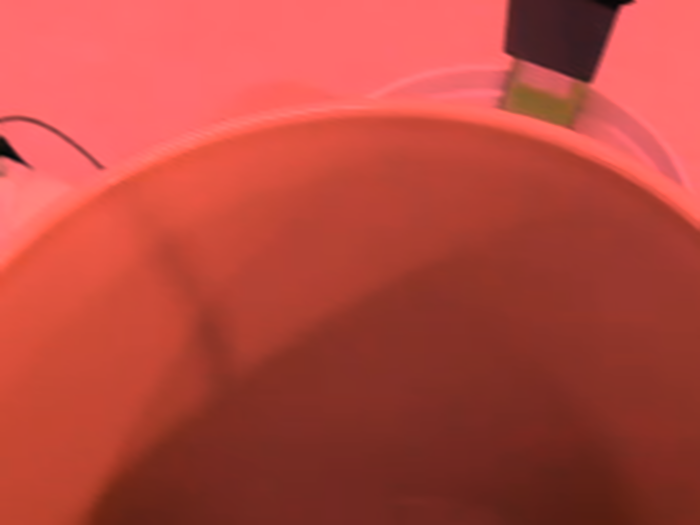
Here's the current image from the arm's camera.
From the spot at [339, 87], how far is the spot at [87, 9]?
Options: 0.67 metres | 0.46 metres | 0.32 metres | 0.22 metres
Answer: 0.67 metres
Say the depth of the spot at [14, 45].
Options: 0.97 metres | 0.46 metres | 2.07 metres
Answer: 2.07 metres
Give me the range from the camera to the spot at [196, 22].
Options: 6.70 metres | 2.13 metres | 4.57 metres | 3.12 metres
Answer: 2.13 metres
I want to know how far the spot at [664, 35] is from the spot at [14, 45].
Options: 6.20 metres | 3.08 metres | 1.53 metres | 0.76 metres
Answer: 1.53 metres
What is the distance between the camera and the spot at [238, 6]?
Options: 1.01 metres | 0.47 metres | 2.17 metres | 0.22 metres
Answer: 2.17 metres
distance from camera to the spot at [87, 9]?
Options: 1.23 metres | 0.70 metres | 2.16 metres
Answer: 2.16 metres
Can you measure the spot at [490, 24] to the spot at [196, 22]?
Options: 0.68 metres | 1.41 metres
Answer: 0.68 metres
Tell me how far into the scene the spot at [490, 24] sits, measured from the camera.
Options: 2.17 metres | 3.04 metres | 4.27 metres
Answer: 2.17 metres
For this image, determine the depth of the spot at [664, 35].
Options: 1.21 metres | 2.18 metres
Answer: 2.18 metres
